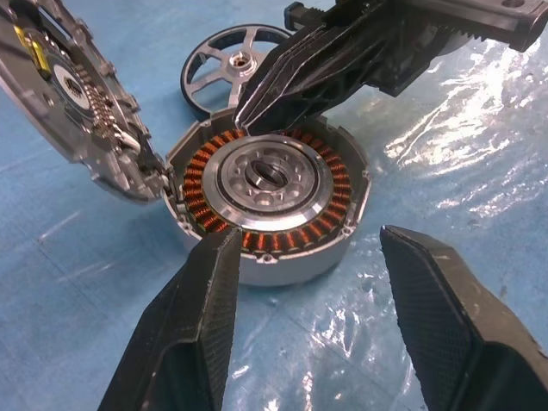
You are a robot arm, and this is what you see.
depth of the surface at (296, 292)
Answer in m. around 0.149 m
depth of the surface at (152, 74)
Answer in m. around 0.253 m
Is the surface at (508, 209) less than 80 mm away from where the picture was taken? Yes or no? no
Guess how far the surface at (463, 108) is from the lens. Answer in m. around 0.243 m
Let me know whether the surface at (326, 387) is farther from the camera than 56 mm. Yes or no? yes
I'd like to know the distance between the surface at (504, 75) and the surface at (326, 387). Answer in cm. around 28.5 cm
